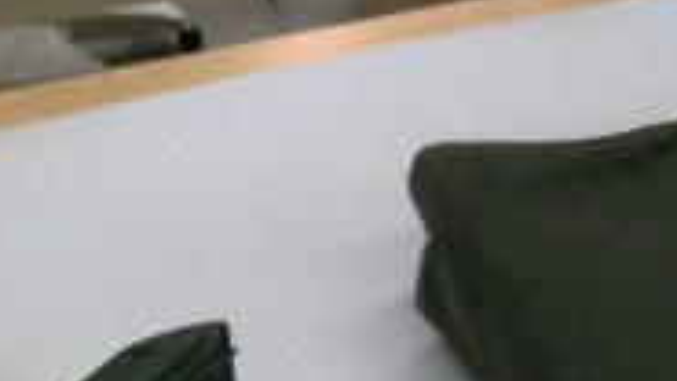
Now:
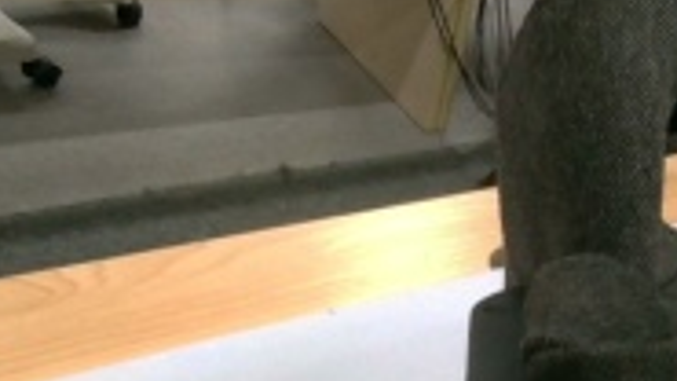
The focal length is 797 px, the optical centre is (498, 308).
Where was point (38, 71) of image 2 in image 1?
hidden
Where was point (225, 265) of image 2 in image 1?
[220, 62]
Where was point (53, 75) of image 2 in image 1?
hidden
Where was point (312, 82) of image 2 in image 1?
hidden
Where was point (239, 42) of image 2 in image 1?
hidden
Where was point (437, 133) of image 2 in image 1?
hidden
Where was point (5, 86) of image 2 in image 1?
hidden
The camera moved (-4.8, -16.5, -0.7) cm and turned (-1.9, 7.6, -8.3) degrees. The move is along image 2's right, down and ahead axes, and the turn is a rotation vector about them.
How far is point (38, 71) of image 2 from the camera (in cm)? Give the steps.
Same point in image 1: hidden, so can't triangulate
Estimated depth ≈ 153.6 cm
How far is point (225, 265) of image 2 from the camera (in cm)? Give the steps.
Same point in image 1: (220, 62)
Lens distortion: small
With the camera's turn undone = (220, 62) rotated by (1.9, -7.6, 8.3) degrees = (135, -30)
Shift in y = -30 - 265 = -295 px
Pixels from centre = -30 - 308 = -338 px
Depth = (focal length * move down - pixels from centre * move ahead) / shift = (797 * (-16.5) - (-338) * (-0.7)) / (-295) = (-13150.5 - 236.6) / (-295) = -13387.1 / (-295) = 45.4 cm
